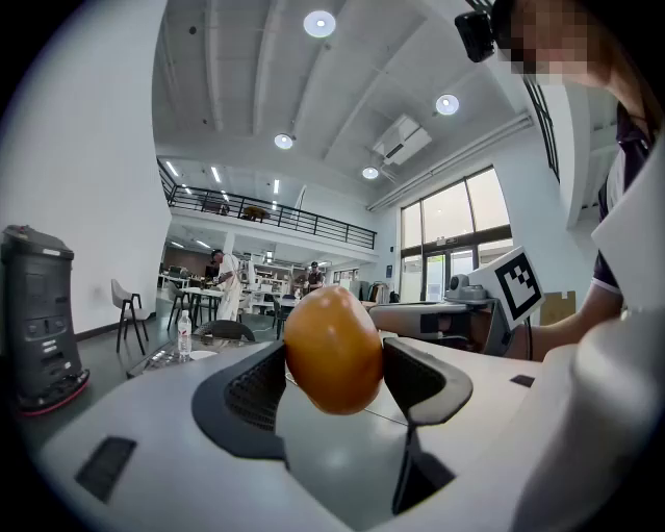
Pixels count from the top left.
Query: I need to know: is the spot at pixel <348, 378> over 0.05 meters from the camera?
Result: yes
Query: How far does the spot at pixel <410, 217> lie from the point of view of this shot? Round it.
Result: The depth is 5.1 meters.
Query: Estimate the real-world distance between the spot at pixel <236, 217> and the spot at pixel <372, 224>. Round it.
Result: About 5.2 meters.
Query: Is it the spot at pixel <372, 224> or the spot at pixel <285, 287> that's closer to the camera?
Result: The spot at pixel <285, 287> is closer.
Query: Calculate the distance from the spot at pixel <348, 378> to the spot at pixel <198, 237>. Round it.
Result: Approximately 7.7 meters.
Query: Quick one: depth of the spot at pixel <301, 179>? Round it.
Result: 5.2 meters.
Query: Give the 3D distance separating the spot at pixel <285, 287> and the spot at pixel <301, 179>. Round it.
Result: Just about 3.9 meters.
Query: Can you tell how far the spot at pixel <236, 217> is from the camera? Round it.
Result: Its depth is about 4.5 meters.
